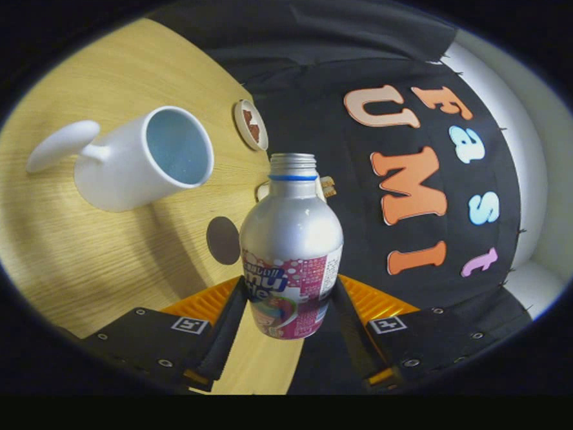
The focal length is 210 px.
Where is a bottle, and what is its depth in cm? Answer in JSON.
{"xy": [291, 240], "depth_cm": 10.6}
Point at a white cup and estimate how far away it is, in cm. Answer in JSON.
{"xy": [148, 161], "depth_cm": 9.9}
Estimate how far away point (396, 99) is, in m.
0.725
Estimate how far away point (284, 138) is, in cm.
85.9
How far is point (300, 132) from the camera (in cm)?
84.2
